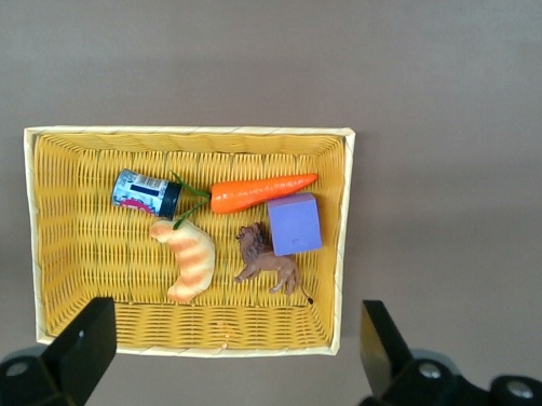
Input: What is the depth value of the small can, in mm? No need to be exact. Just the number.
Output: 514
Input: By how much should the gripper move forward to bring its tips level with the toy carrot, in mm? No need to be exact. Just the number.
Output: 365
Input: The striped croissant toy — how far ahead of the fingertips along the approach axis, in mm? No need to be exact. Just the number.
Output: 365
Input: My fingers vs the striped croissant toy: how far apart, left to right, in mm? No need to be exact. Just the number. Positive means right.
Output: -90
